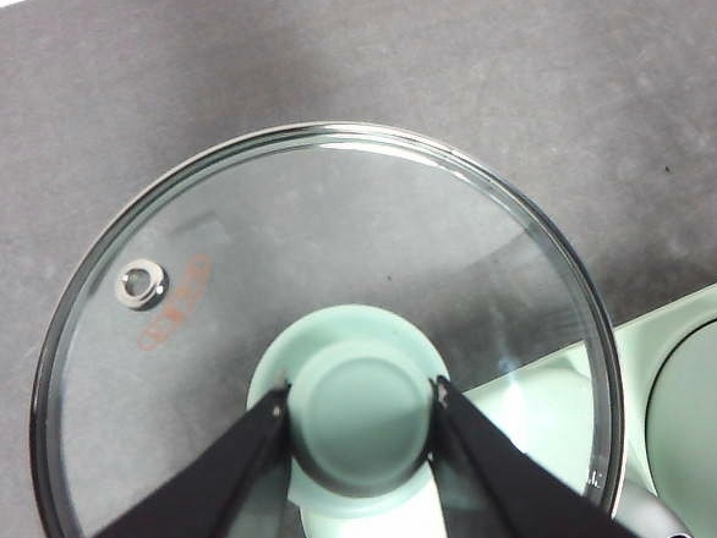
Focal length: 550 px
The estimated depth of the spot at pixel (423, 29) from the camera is forty-three centimetres.
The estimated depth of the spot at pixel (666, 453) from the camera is twenty-nine centimetres.
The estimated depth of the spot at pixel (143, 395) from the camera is thirty-five centimetres.
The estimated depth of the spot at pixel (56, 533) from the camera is fourteen centimetres.
